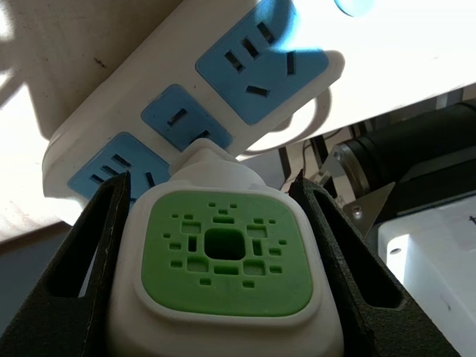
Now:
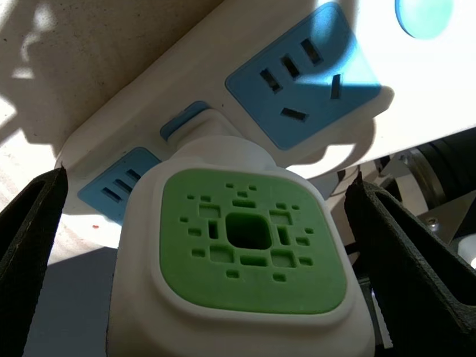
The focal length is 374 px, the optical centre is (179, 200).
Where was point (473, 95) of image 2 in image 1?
[371, 88]
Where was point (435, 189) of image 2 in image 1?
[362, 182]
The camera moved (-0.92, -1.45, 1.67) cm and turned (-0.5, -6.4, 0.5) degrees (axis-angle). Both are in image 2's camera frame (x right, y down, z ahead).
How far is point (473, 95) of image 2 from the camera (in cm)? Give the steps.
Same point in image 1: (371, 88)
Lens distortion: small
Corrected for the turn = (371, 88) rotated by (0.5, 6.4, -0.5) degrees = (427, 75)
Disparity in x = 427 - 473 = -46 px
Pixels from centre = 427 - 179 = 248 px
Depth = (focal length * move right - pixels from centre * move ahead) / disparity = (374 * (-0.92) - 248 * 1.67) / (-46) = (-344.08 - 414.16) / (-46) = -758.24 / (-46) = 16.5 cm
